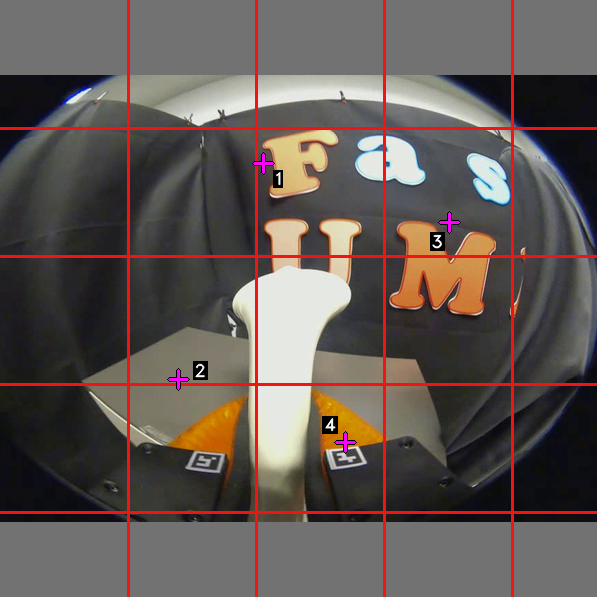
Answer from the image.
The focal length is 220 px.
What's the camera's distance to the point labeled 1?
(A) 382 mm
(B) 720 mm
(B) 720 mm
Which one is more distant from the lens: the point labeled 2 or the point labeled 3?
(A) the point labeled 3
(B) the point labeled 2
(A) the point labeled 3
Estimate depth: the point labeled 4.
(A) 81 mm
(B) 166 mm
(A) 81 mm
